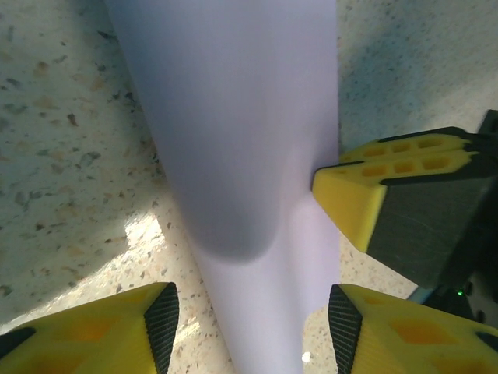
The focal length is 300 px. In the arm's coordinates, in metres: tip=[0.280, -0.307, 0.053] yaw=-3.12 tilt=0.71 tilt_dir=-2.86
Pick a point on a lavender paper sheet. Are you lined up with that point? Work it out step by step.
Lavender paper sheet: at (272, 248)
Where the gripper would land if lowered straight down: (196, 253)
Offset right in the picture ≈ 0.034 m
Offset up in the picture ≈ -0.007 m
Picture right, in the arm's axes = (cos(yaw), sin(yaw)) = (cos(-3.12), sin(-3.12)) = (-1.000, -0.022)
Picture up, in the arm's axes = (-sin(yaw), cos(yaw)) = (0.022, -1.000)
Move = offset right * picture right + offset up * picture up = 0.034 * (-1.000, -0.022) + (-0.007) * (0.022, -1.000) = (-0.034, 0.006) m
Goal = tip + move = (0.280, -0.307) + (-0.034, 0.006) = (0.246, -0.301) m
Distance to move = sqrt((-0.034)^2 + 0.006^2) = 0.035 m
Lined up (within 0.02 m)? 0.035 >= 0.02, so no
